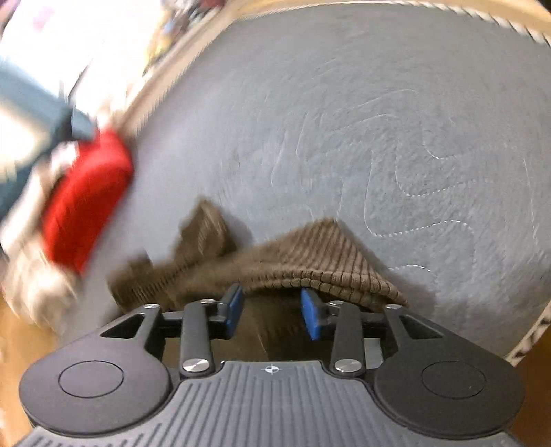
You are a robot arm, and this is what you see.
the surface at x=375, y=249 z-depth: 8 in
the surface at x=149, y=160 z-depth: 30 in
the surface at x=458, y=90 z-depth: 8 in
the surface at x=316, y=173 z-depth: 11 in
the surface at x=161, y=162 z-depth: 26 in
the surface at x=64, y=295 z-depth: 37 in
